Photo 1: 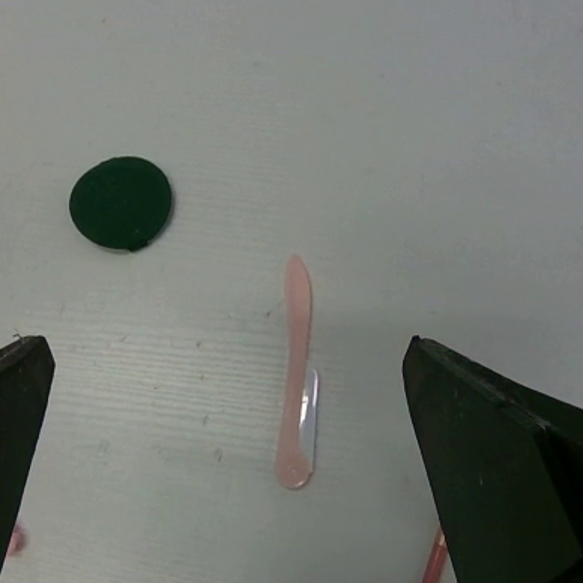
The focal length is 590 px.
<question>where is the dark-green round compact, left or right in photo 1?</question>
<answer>left</answer>
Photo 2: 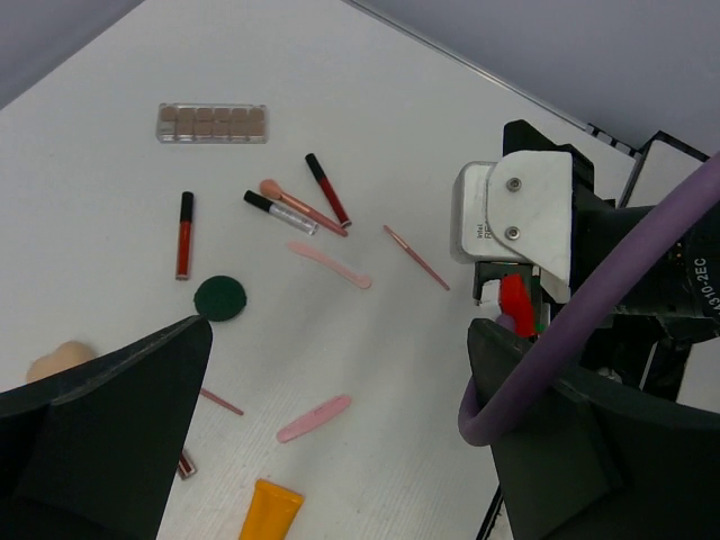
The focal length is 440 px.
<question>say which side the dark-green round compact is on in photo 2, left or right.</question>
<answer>left</answer>
